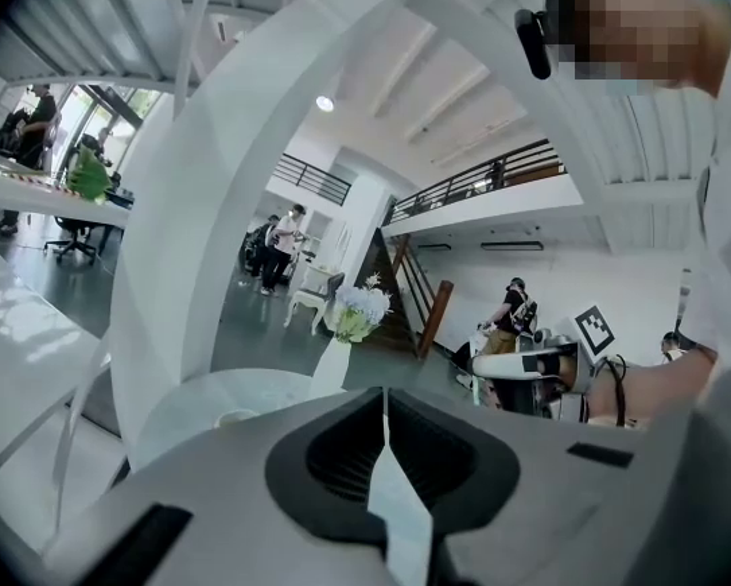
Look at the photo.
### Seen from the camera, which is farther off, the spot at pixel (237, 381) or the spot at pixel (564, 336)? Answer in a sentence.
As for the spot at pixel (237, 381) and the spot at pixel (564, 336), the farther away is the spot at pixel (237, 381).

### Depth of the spot at pixel (333, 140) from the viewer? Answer in a sentence.
The estimated depth of the spot at pixel (333, 140) from the camera is 15.7 feet.

### So is the spot at pixel (461, 322) further from the camera than 20 feet, would you say? Answer yes or no.
no

